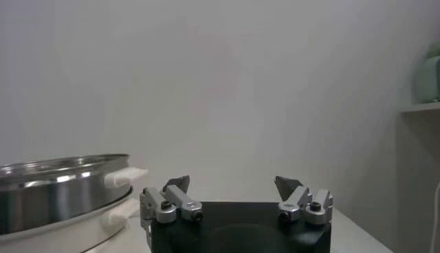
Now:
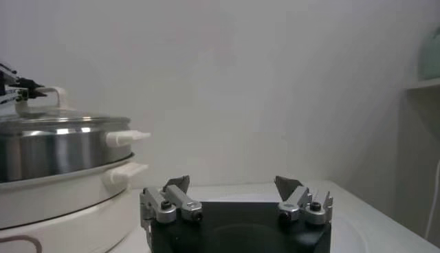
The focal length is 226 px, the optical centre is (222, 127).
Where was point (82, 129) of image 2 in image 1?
[82, 174]
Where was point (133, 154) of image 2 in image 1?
[131, 190]
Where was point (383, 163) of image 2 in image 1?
[382, 186]
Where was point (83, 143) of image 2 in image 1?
[82, 188]
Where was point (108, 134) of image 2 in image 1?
[106, 176]
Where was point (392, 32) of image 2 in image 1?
[384, 57]
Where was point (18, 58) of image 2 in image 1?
[23, 90]
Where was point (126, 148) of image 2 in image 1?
[124, 187]
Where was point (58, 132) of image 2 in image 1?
[58, 180]
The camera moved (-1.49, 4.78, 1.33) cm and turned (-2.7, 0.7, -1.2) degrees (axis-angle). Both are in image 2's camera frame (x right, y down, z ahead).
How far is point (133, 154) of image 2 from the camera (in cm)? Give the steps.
Same point in image 1: (131, 190)
Lens distortion: small
Without the rotation = (131, 190) rotated by (2.7, -0.7, 1.2) degrees = (128, 177)
Disparity in y = 177 − 154 = 23 px
Pixels from centre = 177 − 127 = 50 px
Depth = (focal length × move down − pixels from centre × move ahead) / disparity = (226 × 4.78 − 50 × 1.33) / 23 = (1080.28 − 66.5) / 23 = 1013.78 / 23 = 44.1 cm
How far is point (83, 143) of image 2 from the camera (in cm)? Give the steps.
Same point in image 1: (82, 188)
Lens distortion: small
Without the rotation = (82, 188) rotated by (2.7, -0.7, 1.2) degrees = (79, 174)
Disparity in y = 174 − 143 = 31 px
Pixels from centre = 174 − 127 = 47 px
Depth = (focal length × move down − pixels from centre × move ahead) / disparity = (226 × 4.78 − 47 × 1.33) / 31 = (1080.28 − 62.51) / 31 = 1017.77 / 31 = 32.8 cm
